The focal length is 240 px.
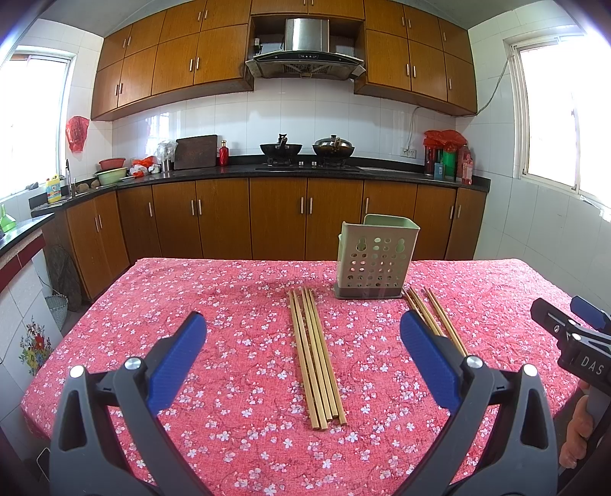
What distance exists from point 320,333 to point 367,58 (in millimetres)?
1936

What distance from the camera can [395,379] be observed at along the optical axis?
24.9cm

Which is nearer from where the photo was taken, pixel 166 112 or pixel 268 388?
pixel 268 388

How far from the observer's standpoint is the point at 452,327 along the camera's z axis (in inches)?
12.83

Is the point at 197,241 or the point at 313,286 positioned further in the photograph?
the point at 197,241

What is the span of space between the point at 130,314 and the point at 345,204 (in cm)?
144.3

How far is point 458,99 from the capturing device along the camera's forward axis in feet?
4.659

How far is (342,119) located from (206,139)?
123.0 cm

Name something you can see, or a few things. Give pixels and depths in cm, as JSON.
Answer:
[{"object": "black kitchen counter", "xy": [229, 173], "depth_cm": 145.6}, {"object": "pale green perforated utensil holder", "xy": [374, 259], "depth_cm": 39.0}, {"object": "table", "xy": [191, 290], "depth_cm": 41.4}]

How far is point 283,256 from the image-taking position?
1.701 meters

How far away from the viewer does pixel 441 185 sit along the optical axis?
1526 mm

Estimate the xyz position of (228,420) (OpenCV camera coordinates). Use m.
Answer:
(-0.080, 0.183, 0.192)

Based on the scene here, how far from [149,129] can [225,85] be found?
38.72 inches

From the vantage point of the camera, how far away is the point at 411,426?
183 millimetres

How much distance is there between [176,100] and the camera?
5.410 ft

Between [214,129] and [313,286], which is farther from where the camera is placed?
[214,129]

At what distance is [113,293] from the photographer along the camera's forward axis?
36.4 cm

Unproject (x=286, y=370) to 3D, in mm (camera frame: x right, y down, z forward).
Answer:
(-23, 154, 269)
